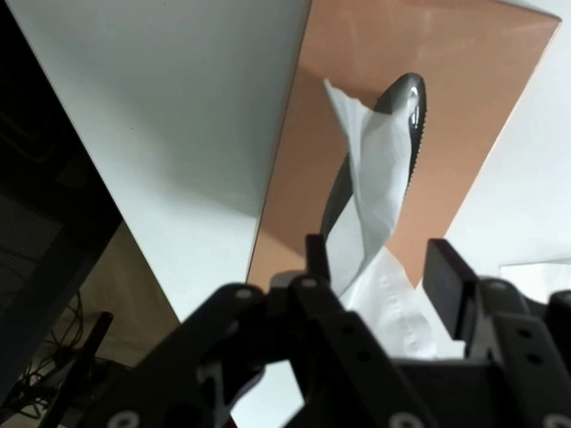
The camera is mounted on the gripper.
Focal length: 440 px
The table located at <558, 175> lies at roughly 366 millimetres from the camera.
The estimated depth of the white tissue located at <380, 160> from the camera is 175 millimetres.
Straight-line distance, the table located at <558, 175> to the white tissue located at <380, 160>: 273 millimetres.
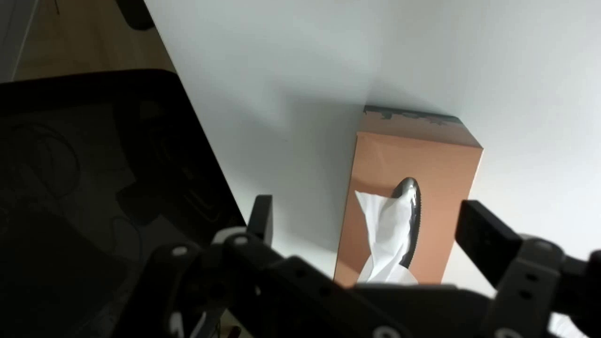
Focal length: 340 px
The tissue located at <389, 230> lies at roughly 292 millimetres from the camera.
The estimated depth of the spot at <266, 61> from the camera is 442 millimetres.
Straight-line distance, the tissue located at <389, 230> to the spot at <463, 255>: 252 millimetres.
